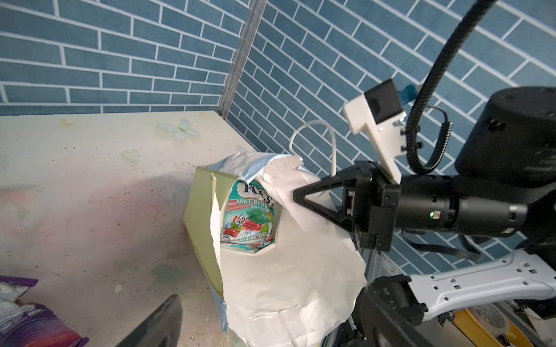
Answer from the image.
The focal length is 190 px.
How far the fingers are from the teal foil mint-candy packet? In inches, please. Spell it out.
eleven inches

